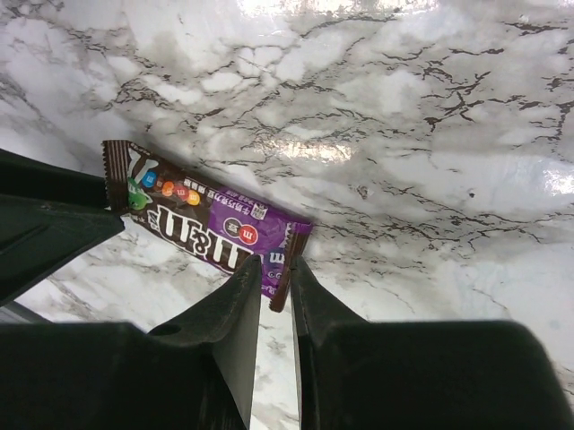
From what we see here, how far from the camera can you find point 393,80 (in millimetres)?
135

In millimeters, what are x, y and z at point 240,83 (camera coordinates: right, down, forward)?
(-23, -63, 166)

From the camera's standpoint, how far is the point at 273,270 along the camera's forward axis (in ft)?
0.633

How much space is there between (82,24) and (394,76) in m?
0.176

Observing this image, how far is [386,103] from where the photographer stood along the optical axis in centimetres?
14.1

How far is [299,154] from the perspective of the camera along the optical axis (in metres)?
0.169

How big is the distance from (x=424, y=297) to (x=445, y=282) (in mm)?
14

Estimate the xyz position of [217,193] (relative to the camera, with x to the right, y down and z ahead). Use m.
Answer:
(-0.038, -0.012, 0.188)

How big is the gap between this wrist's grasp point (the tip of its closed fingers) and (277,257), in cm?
3.9

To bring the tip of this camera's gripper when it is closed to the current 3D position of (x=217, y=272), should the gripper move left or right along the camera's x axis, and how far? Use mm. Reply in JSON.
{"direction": "left", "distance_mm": 43}

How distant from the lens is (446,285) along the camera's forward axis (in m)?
0.165

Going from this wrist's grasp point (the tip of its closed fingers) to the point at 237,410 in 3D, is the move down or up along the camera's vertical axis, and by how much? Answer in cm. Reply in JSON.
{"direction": "down", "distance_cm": 2.4}

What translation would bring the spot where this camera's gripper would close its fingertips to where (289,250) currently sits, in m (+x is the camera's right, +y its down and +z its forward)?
(0.006, -0.002, 0.036)

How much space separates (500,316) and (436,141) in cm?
8.8

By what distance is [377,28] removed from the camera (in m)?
0.130

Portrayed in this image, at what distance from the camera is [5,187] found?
192 millimetres

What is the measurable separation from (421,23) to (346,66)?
0.101 ft

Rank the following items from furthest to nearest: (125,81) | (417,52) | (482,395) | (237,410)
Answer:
(125,81) → (417,52) → (237,410) → (482,395)

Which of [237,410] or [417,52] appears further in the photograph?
[417,52]

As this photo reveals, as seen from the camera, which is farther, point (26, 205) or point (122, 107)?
point (122, 107)

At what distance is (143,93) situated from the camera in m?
0.197

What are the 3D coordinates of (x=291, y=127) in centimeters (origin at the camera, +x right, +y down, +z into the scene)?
(0.1, -4.2, 16.5)

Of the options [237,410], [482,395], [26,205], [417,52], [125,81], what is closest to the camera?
[482,395]

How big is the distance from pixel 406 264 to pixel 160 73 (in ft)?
0.525

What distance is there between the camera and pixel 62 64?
0.711 feet

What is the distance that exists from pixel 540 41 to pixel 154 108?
0.179 m

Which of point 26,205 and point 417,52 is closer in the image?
point 417,52
